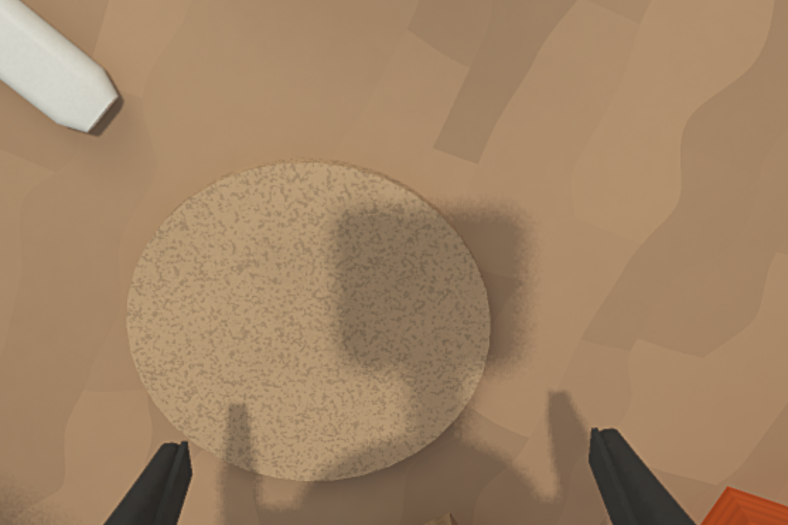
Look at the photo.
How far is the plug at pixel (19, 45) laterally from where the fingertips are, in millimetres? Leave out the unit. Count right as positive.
-78
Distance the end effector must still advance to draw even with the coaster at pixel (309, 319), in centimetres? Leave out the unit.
5.1
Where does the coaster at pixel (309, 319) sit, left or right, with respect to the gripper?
left
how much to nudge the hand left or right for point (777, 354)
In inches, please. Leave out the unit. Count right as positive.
4.1
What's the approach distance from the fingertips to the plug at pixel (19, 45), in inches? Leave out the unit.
1.9
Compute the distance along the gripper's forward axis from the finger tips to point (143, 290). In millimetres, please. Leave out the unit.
51
